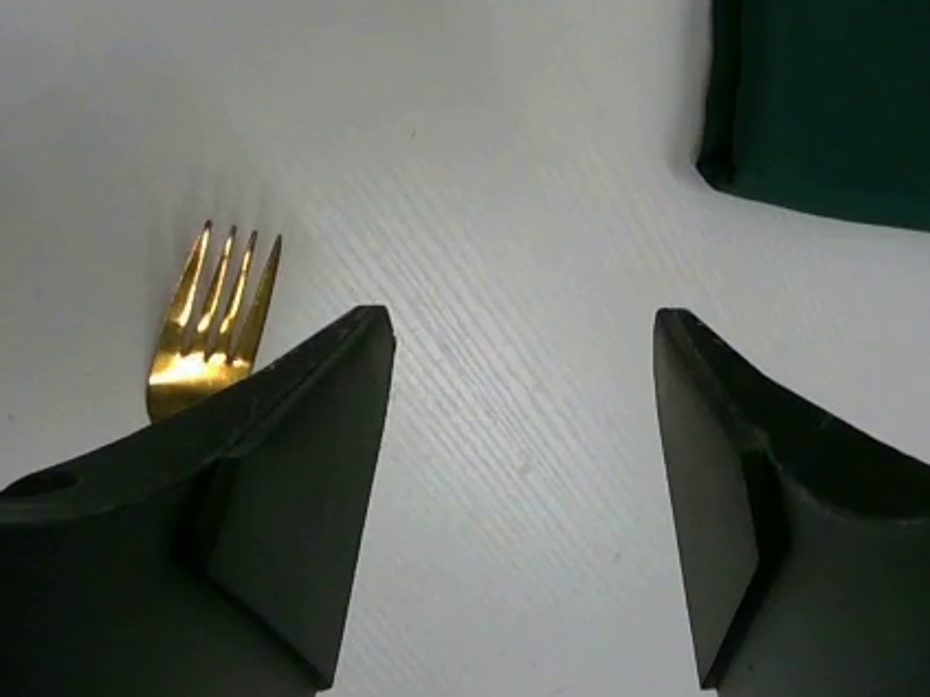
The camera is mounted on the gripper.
### How far do I shift left or right to line up with the gold fork located at <214, 317> in millimeters? Format: JSON Count right as positive.
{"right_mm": -80}

### What is the depth gap between the gripper fingertips and the gold fork located at <214, 317>, along the approach direction only in millimeters? Format: JSON
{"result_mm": 34}

